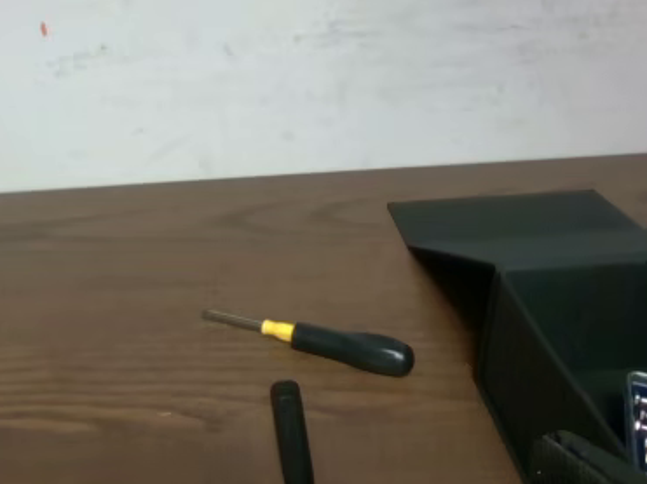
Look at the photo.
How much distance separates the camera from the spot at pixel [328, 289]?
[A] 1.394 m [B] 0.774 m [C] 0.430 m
C
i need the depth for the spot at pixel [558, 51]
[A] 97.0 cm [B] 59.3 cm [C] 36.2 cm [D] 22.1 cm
B
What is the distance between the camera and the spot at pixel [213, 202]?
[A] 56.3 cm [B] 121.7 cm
A
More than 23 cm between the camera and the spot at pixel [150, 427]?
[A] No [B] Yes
B
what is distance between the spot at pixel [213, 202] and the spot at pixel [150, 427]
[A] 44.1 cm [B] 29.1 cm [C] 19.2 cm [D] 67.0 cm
B
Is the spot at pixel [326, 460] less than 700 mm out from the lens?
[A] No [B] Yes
B
